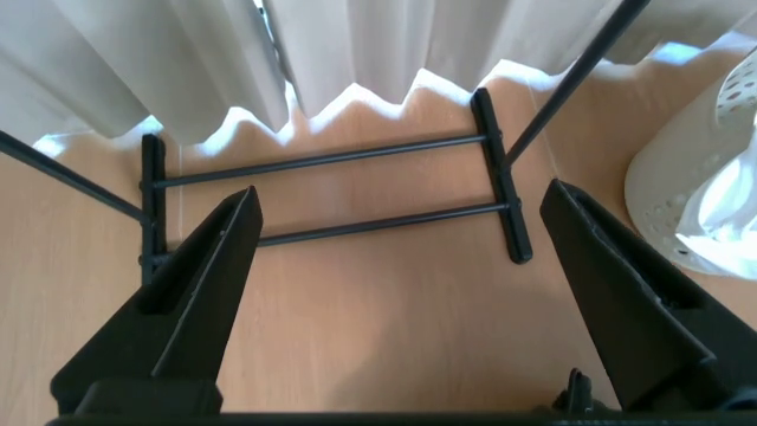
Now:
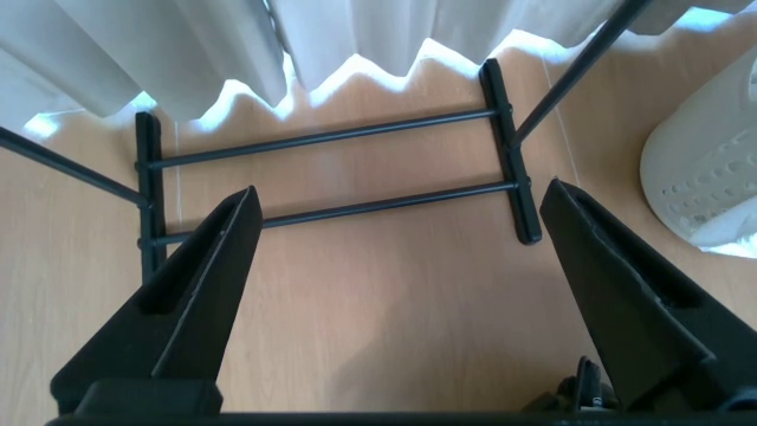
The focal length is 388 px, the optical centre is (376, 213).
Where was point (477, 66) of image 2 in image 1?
[468, 94]
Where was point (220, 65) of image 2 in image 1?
[225, 93]
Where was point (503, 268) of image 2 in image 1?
[496, 286]
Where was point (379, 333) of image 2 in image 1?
[374, 350]
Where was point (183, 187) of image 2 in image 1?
[186, 206]
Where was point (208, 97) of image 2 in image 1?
[213, 122]
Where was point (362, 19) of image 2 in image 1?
[361, 50]
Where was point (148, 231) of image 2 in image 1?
[149, 248]
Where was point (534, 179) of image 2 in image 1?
[524, 200]
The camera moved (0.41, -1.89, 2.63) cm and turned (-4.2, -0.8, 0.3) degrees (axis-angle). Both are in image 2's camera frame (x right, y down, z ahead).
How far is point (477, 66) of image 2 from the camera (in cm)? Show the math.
Same point in image 1: (468, 94)
Lens distortion: small
Corrected for the turn = (468, 94) rotated by (4.2, 0.8, -0.3) degrees = (475, 61)
Parallax in y = 61 - 66 = -5 px, too small to triangulate
Estimated depth ≈ 86.5 cm
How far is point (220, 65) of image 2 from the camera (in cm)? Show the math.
Same point in image 1: (225, 93)
Lens distortion: small
Corrected for the turn = (225, 93) rotated by (4.2, 0.8, -0.3) degrees = (227, 63)
Parallax in x = 227 - 220 = 7 px, too small to triangulate
Estimated depth ≈ 74.8 cm
